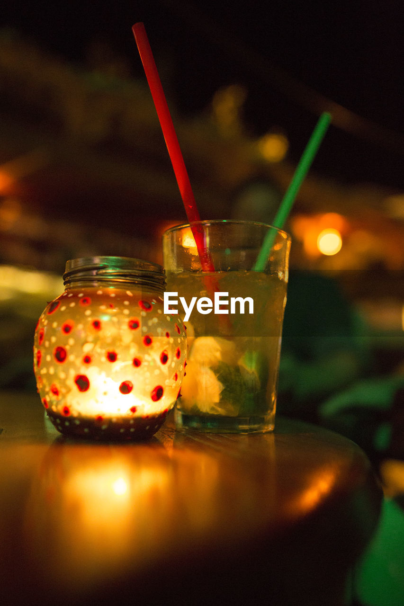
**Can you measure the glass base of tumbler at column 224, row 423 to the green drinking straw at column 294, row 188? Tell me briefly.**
approx 12.5 cm

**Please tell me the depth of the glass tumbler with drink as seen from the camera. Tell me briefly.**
Estimated at 26.7 cm.

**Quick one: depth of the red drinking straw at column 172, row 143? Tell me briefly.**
It's roughly 26.9 cm from the lens.

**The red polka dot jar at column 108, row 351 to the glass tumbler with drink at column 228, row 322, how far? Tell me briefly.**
It's about 6.8 cm.

